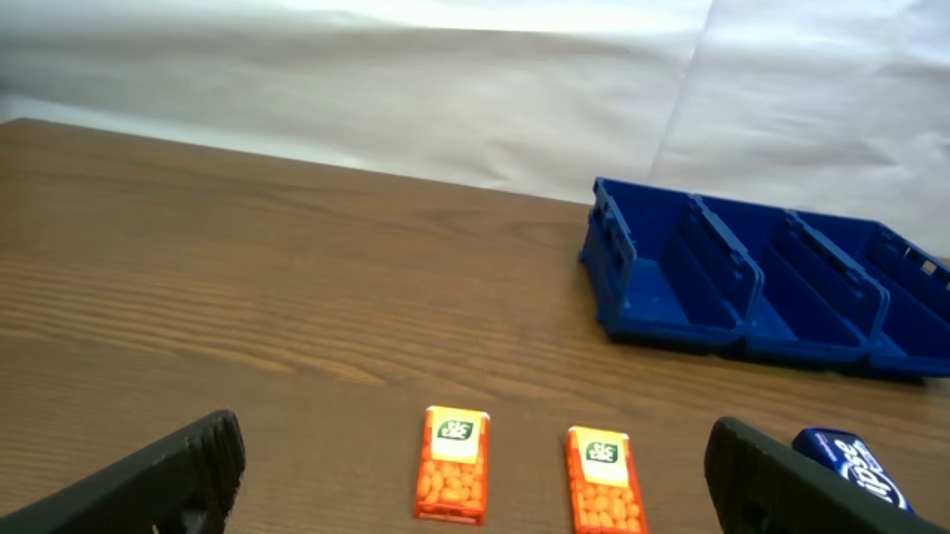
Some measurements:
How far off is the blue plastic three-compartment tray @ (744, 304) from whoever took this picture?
approximately 362 mm

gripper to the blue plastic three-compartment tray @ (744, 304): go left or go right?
right

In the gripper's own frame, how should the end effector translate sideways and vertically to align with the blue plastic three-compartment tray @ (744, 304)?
right by 196 mm and down by 112 mm

